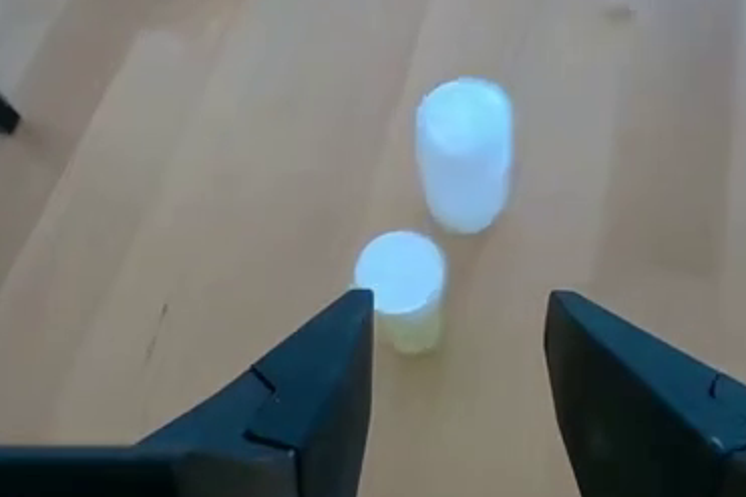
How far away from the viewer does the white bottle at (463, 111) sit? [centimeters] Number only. 21.6
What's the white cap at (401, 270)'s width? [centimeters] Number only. 2.7
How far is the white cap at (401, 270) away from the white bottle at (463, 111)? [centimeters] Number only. 5.9
